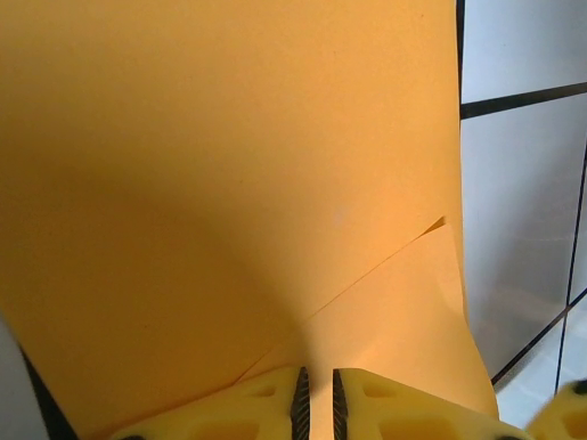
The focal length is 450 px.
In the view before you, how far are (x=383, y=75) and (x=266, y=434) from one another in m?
0.070

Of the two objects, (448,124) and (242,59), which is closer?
(242,59)

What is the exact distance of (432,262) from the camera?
4.60 inches

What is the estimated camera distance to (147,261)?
68 mm

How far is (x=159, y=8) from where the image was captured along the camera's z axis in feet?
0.203

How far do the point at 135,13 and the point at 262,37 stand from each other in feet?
0.067

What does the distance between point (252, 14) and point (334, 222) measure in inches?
1.64

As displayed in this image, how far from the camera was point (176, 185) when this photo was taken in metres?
0.069

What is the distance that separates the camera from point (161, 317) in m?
0.071

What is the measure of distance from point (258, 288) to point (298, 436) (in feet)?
0.088

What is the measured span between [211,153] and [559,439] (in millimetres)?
129

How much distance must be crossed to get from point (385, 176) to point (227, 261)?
0.042 m

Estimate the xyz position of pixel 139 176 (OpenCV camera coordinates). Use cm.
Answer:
(-2.2, -0.6, 6.5)

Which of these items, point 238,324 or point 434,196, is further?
point 434,196

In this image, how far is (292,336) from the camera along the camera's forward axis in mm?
90

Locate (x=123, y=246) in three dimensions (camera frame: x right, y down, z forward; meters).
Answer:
(-0.024, 0.004, 0.065)

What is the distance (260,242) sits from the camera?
0.265 feet

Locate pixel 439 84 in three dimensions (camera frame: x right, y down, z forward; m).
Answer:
(0.034, -0.032, 0.105)

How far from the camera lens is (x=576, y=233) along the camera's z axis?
0.625 ft

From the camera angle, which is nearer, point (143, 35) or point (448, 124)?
point (143, 35)

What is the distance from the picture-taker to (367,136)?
93mm
